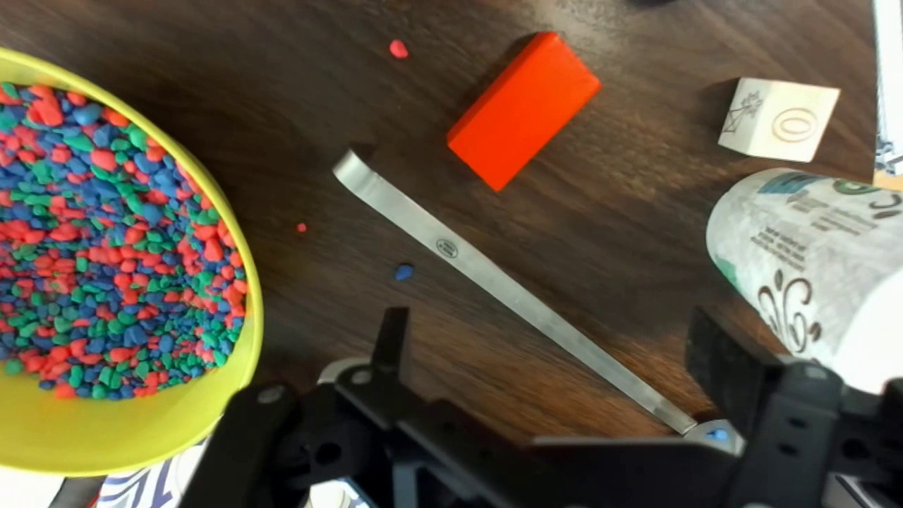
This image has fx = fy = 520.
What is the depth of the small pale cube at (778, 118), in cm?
20.4
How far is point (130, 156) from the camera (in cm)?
20.8
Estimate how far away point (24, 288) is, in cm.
24.0
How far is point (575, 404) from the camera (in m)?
0.298
